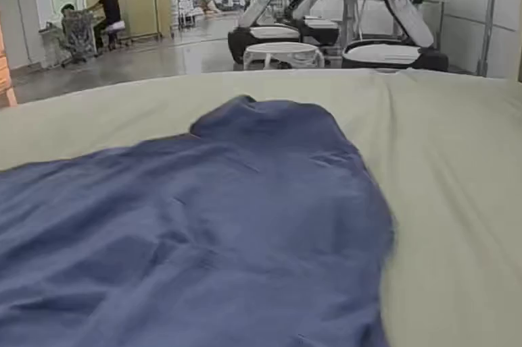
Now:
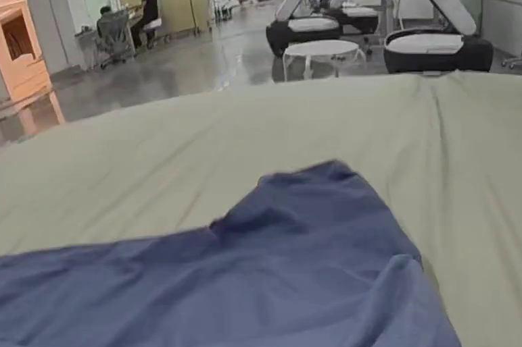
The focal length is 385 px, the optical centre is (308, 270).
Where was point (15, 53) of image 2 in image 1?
out of view
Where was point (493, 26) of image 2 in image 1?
[450, 42]
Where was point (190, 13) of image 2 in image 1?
[154, 17]
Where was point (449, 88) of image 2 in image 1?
[402, 80]
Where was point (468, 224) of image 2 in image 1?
[413, 170]
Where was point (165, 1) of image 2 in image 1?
[130, 4]
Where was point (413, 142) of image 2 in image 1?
[364, 114]
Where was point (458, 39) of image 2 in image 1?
[415, 50]
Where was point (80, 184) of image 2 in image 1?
[41, 144]
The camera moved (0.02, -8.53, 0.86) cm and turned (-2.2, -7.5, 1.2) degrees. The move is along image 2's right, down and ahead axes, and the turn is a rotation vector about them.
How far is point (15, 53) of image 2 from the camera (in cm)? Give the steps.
Same point in image 1: out of view, so can't triangulate
Depth by eye ≈ 542.3 cm
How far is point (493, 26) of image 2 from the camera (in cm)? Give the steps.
Same point in image 1: (450, 42)
Lens distortion: too large to triangulate
Depth by eye ≈ 310.3 cm
